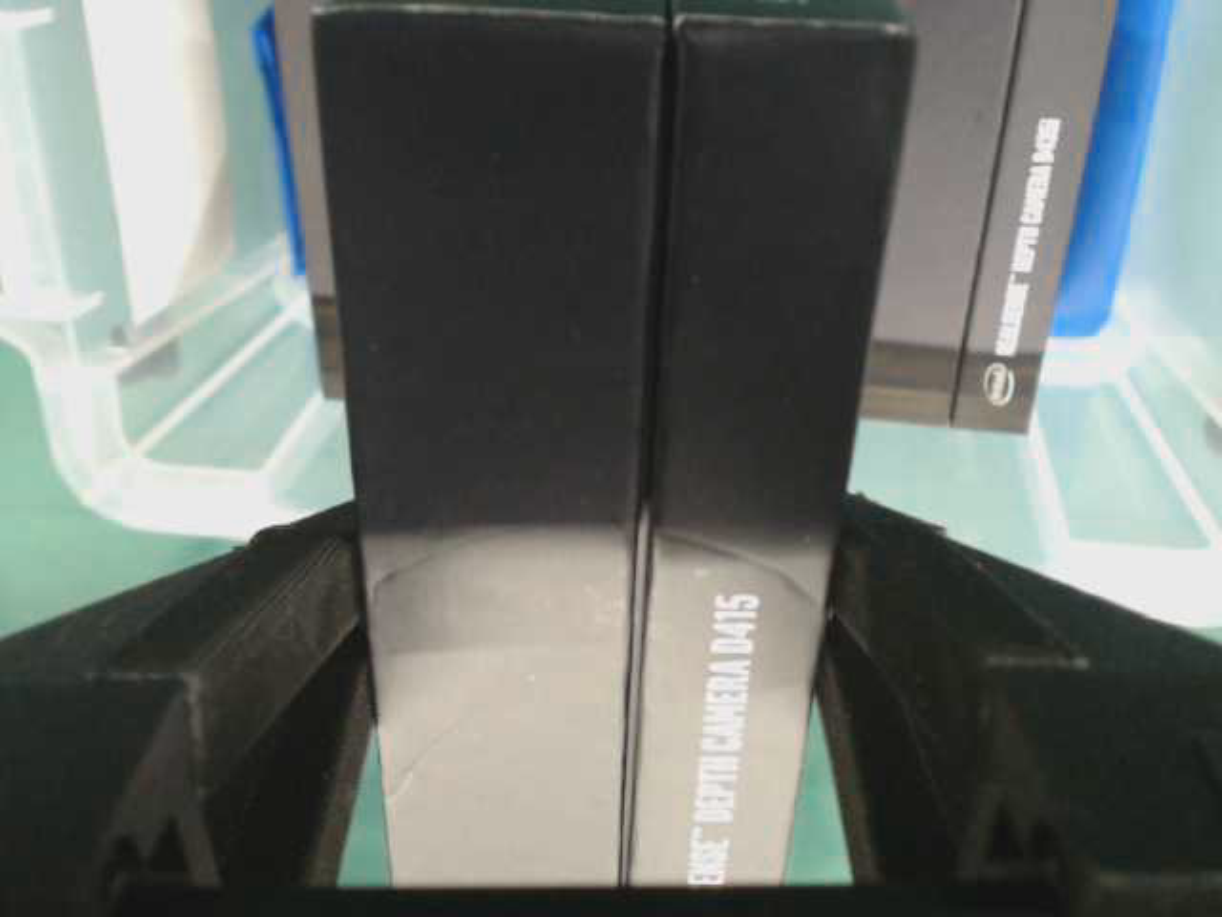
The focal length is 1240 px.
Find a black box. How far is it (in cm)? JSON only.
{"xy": [791, 96], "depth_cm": 10.9}
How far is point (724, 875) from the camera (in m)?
0.159
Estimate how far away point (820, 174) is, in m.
0.113
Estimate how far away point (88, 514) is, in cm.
53.3
